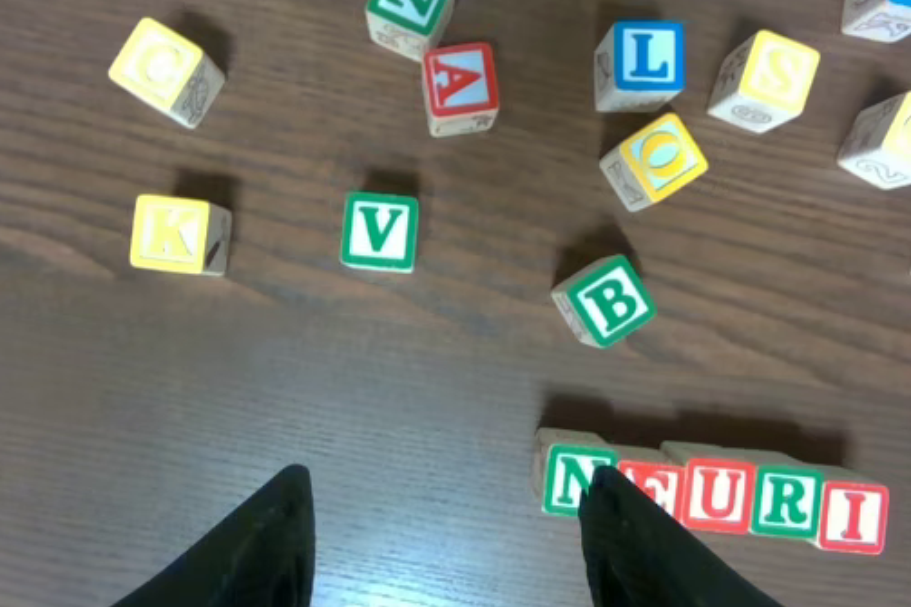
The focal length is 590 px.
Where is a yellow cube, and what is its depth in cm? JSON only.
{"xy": [904, 136], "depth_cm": 25.4}
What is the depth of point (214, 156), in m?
0.271
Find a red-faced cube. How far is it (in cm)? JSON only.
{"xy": [462, 100], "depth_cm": 24.6}
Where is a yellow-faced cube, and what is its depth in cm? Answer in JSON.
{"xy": [180, 240], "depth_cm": 24.1}
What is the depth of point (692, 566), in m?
0.062
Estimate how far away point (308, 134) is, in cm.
27.3
